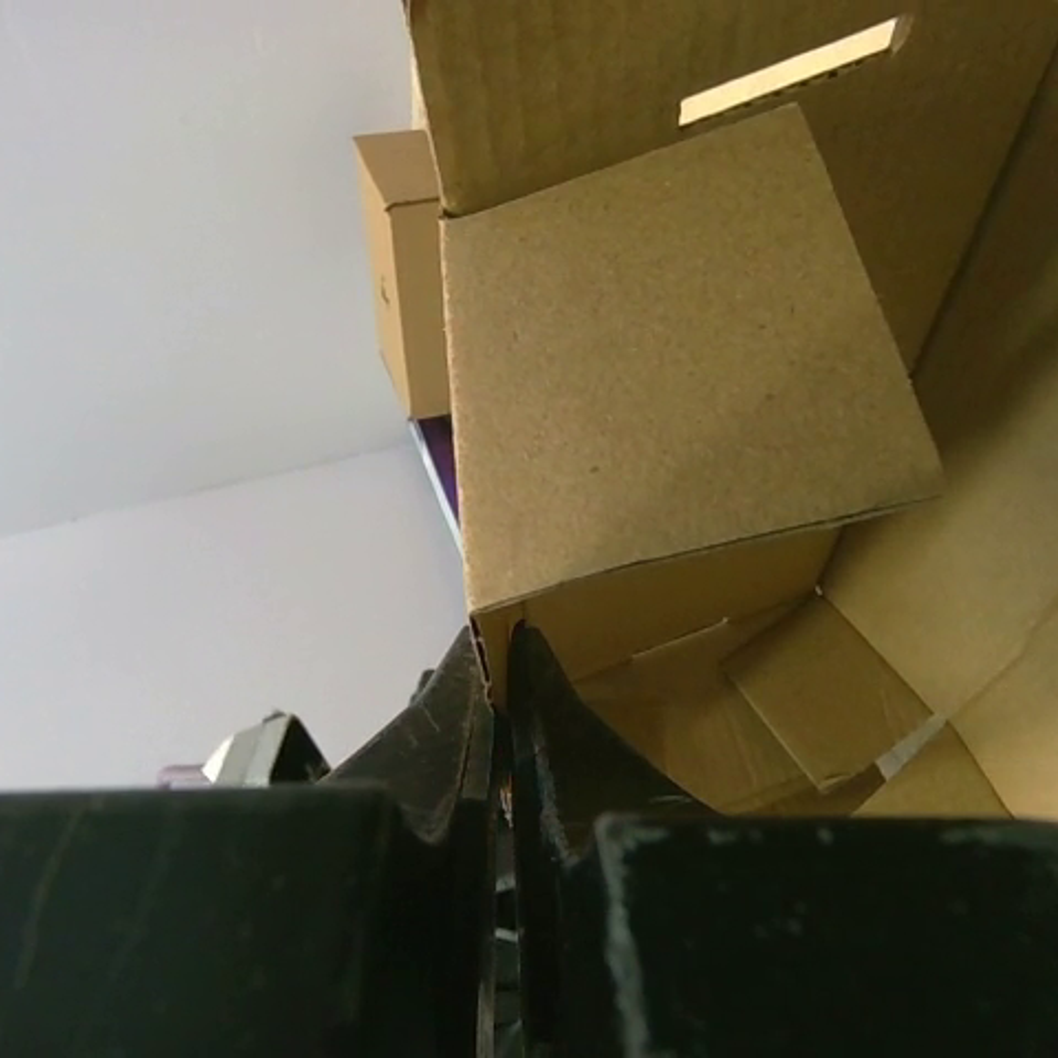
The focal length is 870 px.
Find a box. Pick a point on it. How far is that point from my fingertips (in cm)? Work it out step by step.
Where the fingertips would meet: at (507, 647), depth: about 14.9 cm
Box: at (397, 166), depth: about 56.1 cm
Forward = object depth - fingertip depth = 56.1 - 14.9 = 41.2 cm
Right of the fingertips: about -7.5 cm
Down from the fingertips: about -26.2 cm
Straight-line distance = sqrt(forward^2 + right^2 + down^2) = sqrt(41.2^2 + (-7.5)^2 + (-26.2)^2) = 49.4 cm
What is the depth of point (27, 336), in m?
0.70
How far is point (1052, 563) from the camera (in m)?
0.17
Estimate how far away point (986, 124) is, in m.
0.14
